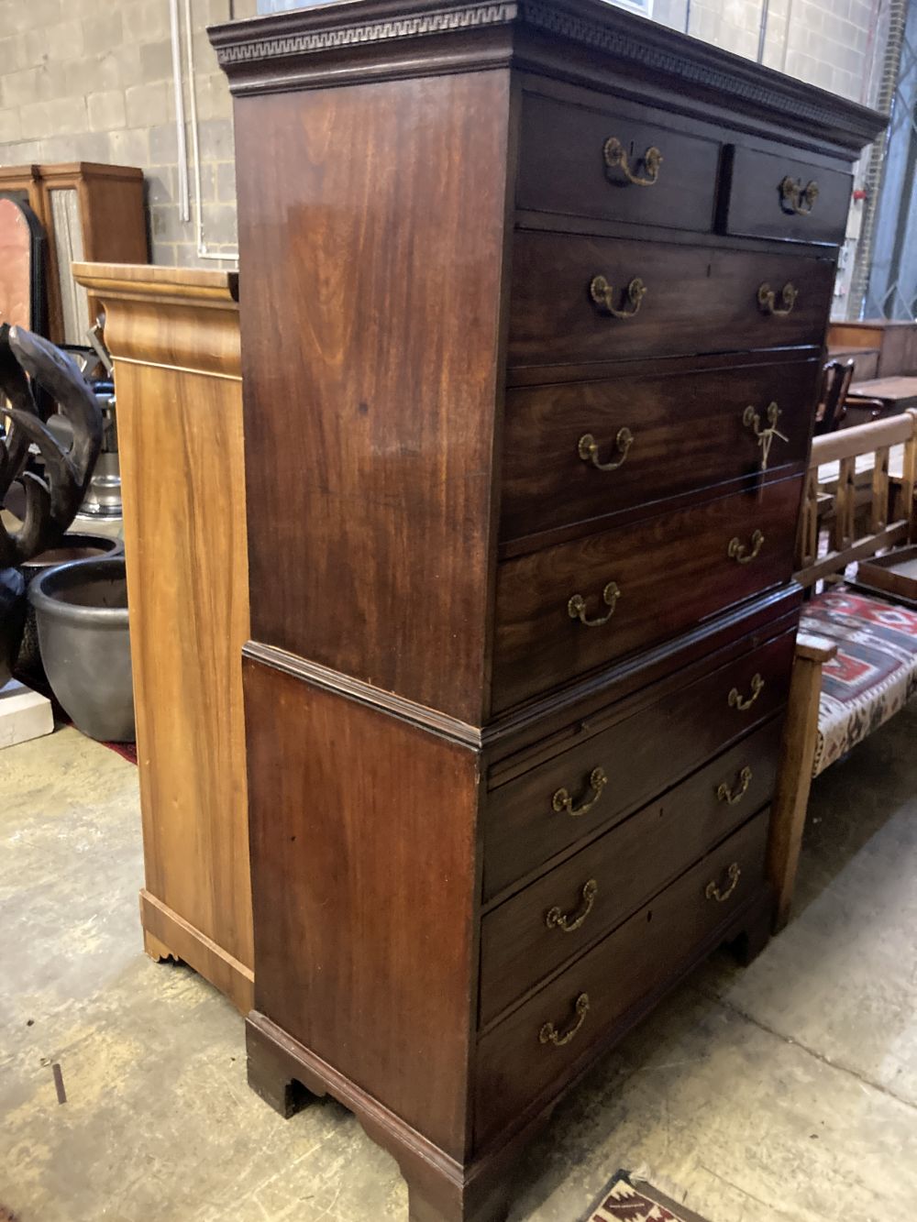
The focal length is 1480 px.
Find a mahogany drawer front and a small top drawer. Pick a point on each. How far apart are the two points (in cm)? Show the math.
Mahogany drawer front: at (612, 982), depth ≈ 253.0 cm
Small top drawer: at (614, 166), depth ≈ 201.8 cm
Gap across the image ≈ 123.9 cm
Depth gap = 253.0 − 201.8 = 51.2 cm
Straight-line distance = √(gap across the image² + depth gap²) = √(123.9² + 51.2²) = 134.1 cm
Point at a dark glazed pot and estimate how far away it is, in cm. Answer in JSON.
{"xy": [87, 644], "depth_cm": 360.1}
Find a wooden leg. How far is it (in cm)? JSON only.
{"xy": [795, 773], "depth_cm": 298.7}
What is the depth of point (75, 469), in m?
3.646
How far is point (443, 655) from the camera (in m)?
2.081
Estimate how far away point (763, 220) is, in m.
2.344
